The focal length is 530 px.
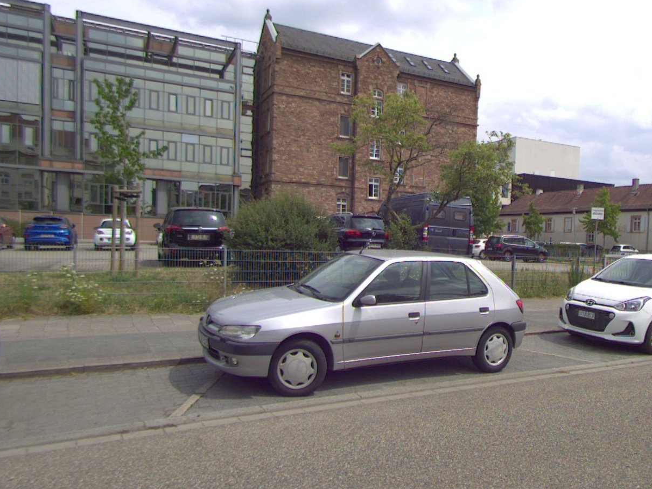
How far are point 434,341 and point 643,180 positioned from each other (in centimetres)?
6685

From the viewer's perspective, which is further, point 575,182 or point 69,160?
point 575,182

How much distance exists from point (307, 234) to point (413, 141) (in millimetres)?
3234

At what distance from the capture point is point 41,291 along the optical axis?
9.95 metres

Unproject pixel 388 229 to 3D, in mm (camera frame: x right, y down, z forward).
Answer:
(1759, -414, 14648)

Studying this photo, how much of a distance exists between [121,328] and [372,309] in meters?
4.18

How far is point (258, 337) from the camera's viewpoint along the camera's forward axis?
519 centimetres

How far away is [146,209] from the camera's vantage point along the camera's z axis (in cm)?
4672

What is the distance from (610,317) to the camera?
7.70 meters

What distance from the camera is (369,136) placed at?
42.3 feet

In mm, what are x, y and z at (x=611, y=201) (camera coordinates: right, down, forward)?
(32561, -4806, 56821)

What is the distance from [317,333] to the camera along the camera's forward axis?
562cm

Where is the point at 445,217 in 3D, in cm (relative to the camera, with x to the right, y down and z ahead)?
(403, -89, 1752)

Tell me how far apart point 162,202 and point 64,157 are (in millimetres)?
7485

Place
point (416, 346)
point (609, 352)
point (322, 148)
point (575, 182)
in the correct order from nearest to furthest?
point (416, 346) < point (609, 352) < point (322, 148) < point (575, 182)

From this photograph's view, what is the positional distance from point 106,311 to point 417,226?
1046cm

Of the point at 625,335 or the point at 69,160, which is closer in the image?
the point at 625,335

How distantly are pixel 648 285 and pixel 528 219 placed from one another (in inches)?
2561

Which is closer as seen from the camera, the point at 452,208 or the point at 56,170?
the point at 452,208

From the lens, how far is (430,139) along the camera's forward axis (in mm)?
13799

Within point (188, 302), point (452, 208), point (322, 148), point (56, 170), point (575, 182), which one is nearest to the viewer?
point (188, 302)

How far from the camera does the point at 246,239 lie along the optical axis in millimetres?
12514

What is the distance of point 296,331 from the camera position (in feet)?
17.6
